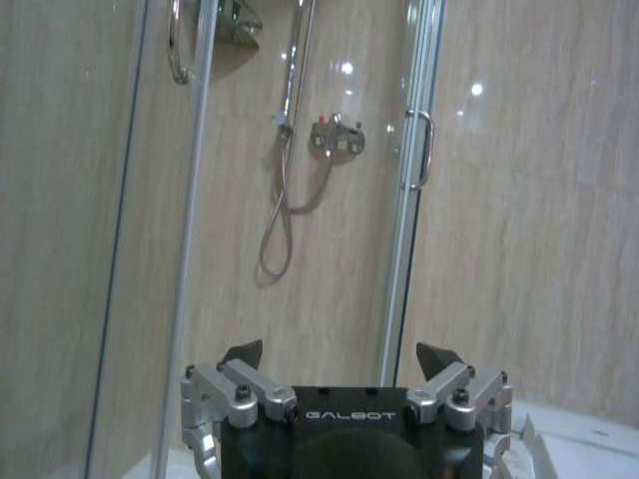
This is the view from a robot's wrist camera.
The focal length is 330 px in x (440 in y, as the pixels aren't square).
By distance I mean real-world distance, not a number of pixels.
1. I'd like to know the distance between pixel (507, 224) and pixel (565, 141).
Around 1 foot.
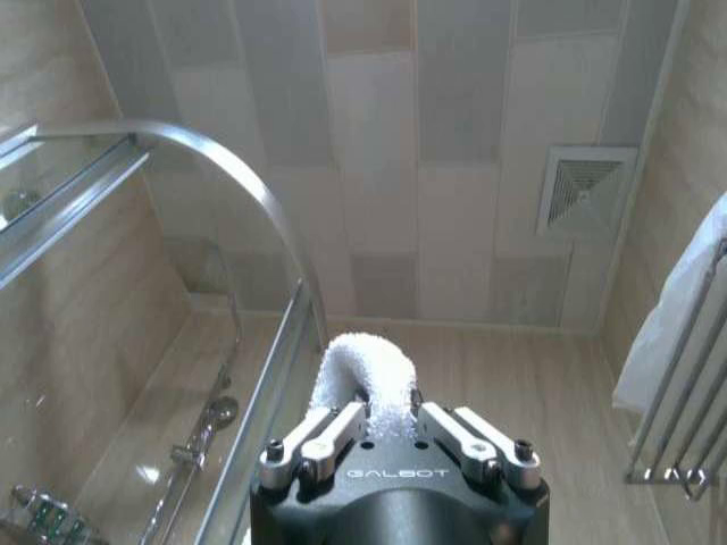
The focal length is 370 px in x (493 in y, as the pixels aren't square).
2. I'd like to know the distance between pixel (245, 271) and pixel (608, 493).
Around 5 feet.
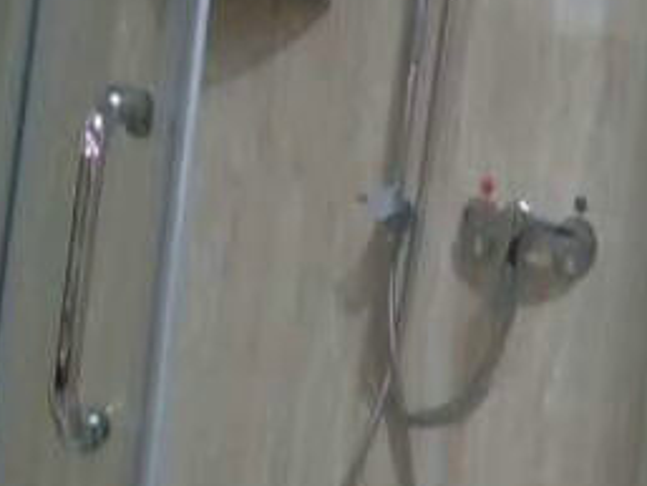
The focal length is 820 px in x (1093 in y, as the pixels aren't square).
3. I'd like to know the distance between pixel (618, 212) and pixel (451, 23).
Around 1 foot.
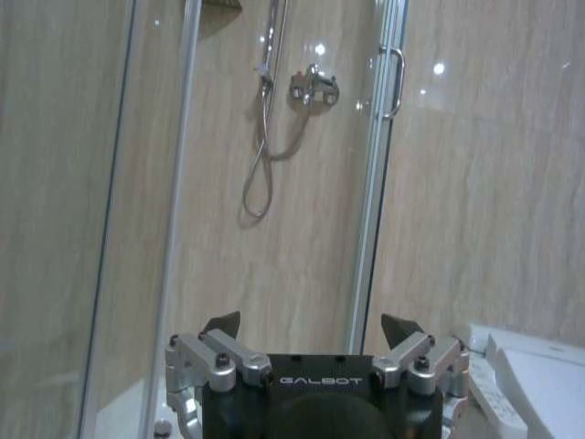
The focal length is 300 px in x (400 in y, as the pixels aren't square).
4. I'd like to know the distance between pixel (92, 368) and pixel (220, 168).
Around 3 feet.
